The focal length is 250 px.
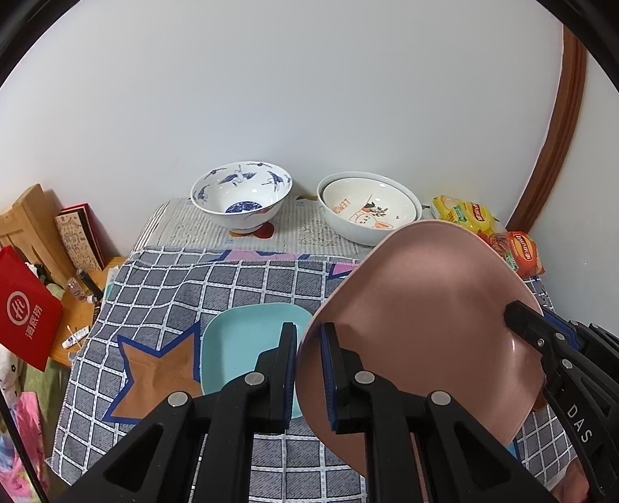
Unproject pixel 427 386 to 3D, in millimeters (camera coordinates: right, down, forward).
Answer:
(69, 77, 118)

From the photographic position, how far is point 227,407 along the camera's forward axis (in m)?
0.060

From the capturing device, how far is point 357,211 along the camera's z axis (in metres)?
0.495

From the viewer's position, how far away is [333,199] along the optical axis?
48.5 cm

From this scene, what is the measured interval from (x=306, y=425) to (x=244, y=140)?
1.610ft

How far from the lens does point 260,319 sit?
30.0 cm

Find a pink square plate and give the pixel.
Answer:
[425, 326]

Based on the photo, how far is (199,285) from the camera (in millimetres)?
330

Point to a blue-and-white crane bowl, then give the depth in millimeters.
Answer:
(241, 197), 491 millimeters

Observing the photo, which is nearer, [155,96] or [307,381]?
[307,381]

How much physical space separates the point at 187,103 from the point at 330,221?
366mm

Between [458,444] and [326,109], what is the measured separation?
49.9cm

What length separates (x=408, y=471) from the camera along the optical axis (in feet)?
0.121

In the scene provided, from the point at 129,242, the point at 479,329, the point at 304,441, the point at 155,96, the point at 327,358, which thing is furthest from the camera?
the point at 129,242

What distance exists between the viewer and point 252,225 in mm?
401

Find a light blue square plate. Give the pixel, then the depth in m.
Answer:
(247, 342), 0.287 m

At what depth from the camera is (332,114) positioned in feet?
1.405

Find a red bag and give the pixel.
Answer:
(22,310)

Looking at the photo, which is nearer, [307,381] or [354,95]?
[307,381]

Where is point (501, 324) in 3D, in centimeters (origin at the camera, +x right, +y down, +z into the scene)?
(12.8, 4.6, 12.4)

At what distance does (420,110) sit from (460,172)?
193 millimetres
